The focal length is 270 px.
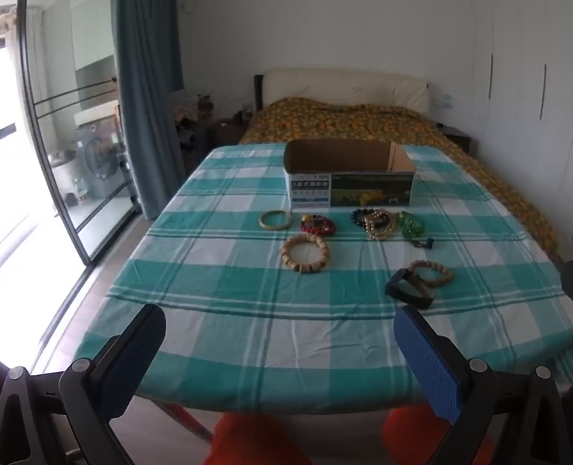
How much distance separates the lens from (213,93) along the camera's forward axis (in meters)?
2.498

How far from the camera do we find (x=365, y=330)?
1.072ft

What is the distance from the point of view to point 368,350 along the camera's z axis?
30.1 centimetres

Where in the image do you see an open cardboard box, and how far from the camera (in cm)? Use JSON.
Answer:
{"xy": [349, 178], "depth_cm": 53.7}

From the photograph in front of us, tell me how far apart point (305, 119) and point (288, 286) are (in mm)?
2049

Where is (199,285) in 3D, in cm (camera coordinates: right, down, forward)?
(-13.5, 8.3, 40.4)

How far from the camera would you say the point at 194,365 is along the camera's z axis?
0.949 feet

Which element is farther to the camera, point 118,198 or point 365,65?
point 365,65

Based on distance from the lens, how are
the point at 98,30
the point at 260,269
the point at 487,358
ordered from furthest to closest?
the point at 98,30, the point at 260,269, the point at 487,358

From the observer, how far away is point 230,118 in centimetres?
263.7

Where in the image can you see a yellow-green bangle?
[276,219]

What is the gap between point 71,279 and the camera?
1.435 m

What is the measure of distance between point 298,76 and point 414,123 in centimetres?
117.0

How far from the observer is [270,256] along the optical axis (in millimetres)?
460

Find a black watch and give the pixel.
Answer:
[409, 288]

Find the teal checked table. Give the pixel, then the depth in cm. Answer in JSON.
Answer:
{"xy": [238, 334], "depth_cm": 33.0}

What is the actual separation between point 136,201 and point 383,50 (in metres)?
2.717

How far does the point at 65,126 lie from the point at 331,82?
112.05 inches

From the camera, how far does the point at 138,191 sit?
184.1 centimetres

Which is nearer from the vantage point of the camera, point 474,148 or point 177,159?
point 177,159

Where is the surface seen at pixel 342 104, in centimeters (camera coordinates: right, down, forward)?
(53.2, -120.3, 230.8)
